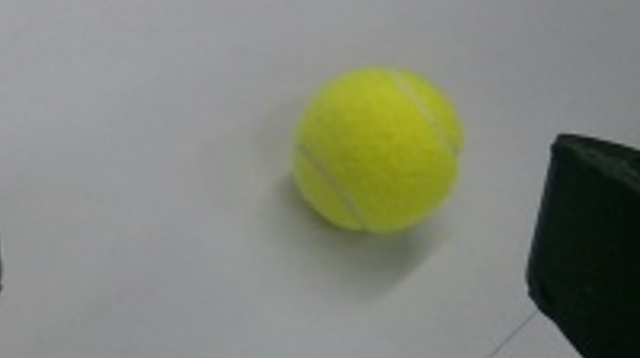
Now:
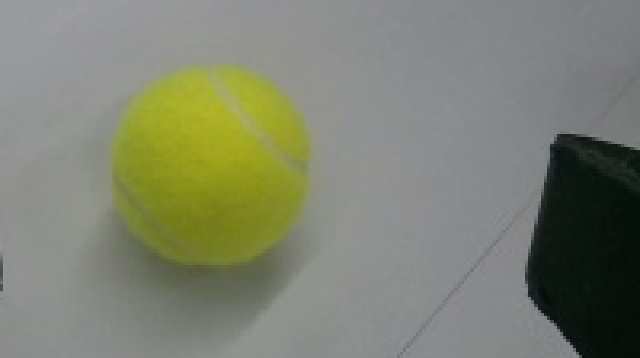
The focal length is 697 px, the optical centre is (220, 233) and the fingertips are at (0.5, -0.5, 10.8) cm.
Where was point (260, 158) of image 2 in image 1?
[430, 137]
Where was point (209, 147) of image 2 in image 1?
[392, 123]
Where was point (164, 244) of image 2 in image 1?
[337, 205]
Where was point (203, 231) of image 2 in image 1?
[379, 192]
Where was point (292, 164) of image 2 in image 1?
[451, 148]
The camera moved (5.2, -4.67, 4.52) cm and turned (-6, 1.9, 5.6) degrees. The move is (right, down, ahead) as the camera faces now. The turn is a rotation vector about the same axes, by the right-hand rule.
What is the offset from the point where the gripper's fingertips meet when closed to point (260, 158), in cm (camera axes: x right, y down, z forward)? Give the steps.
Same point in image 1: (430, 137)
Lens distortion: small
With the camera's turn undone = (430, 137) rotated by (6, -1.9, -5.6) degrees = (395, 43)
Parallax in x = 395 - 260 = 135 px
Pixels from centre = 395 - 220 = 175 px
Depth = (focal length * move right - pixels from centre * move ahead) / parallax = (697 * 5.2 - 175 * 4.52) / 135 = (3624.4 - 791) / 135 = 2833.4 / 135 = 21.0 cm
Right of the camera = (x - centre x) * depth / focal length = (260 - 220) * 21.0 / 697 = 1.2 cm
Down from the camera = (y - centre y) * depth / focal length = (158 - 233) * 21.0 / 697 = -2.3 cm
From the fingertips = (right, down, depth) - fingertips = (1.2, -2.3, 21.0) - (0.5, -0.5, 10.8) = (0.7, -1.8, 10.2) cm
Is that point where the fingertips would close? no
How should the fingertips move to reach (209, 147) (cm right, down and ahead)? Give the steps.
Same point in image 1: (392, 123)
Lens distortion: small
With the camera's turn undone = (392, 123) rotated by (6, -1.9, -5.6) degrees = (356, 32)
Parallax in x = 356 - 209 = 147 px
Pixels from centre = 356 - 220 = 136 px
Depth = (focal length * move right - pixels from centre * move ahead) / parallax = (697 * 5.2 - 136 * 4.52) / 147 = (3624.4 - 614.72) / 147 = 3009.68 / 147 = 20.5 cm
Right of the camera = (x - centre x) * depth / focal length = (209 - 220) * 20.5 / 697 = -0.3 cm
Down from the camera = (y - centre y) * depth / focal length = (147 - 233) * 20.5 / 697 = -2.5 cm
From the fingertips = (right, down, depth) - fingertips = (-0.3, -2.5, 20.5) - (0.5, -0.5, 10.8) = (-0.8, -2.0, 9.7) cm
Is that point where the fingertips would close? no
